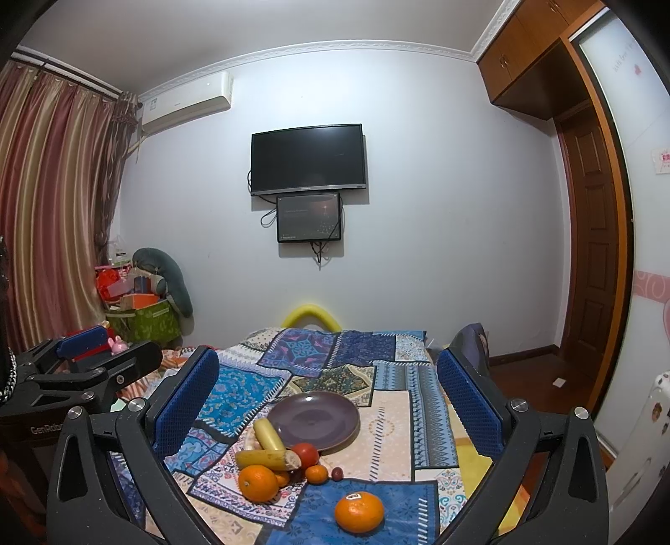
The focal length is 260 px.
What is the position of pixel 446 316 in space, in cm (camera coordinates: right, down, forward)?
(80.2, 26.0, 159.8)

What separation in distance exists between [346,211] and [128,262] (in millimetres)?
1762

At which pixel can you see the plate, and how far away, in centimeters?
(330, 440), 41.5 centimeters

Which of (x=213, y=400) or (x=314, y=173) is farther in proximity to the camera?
(x=314, y=173)

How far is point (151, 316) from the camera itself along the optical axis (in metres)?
1.395

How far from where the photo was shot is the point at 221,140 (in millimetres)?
1557

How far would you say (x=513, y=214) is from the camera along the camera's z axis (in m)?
1.464

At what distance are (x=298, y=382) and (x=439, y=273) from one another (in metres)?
1.241

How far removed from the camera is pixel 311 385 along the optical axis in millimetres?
651

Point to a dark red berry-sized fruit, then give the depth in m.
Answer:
(338, 473), 0.330 m

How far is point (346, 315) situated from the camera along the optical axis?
1649 mm

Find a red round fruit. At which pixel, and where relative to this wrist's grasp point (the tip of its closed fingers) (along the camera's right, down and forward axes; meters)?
(305,455), offset (-0.036, 0.246, 0.213)

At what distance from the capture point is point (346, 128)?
4.666 feet

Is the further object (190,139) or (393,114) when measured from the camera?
(190,139)

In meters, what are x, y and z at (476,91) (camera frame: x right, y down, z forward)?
(1.148, -1.428, 1.350)

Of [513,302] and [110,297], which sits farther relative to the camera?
[513,302]

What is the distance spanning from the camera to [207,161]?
5.197 ft

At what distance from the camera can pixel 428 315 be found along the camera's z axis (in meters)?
1.607

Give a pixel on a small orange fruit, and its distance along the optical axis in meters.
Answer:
(317, 474), 0.318 meters

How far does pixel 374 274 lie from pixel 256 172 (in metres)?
0.991

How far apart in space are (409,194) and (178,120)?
1864 mm

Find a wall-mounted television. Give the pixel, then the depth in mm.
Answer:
(308, 158), 1466 mm
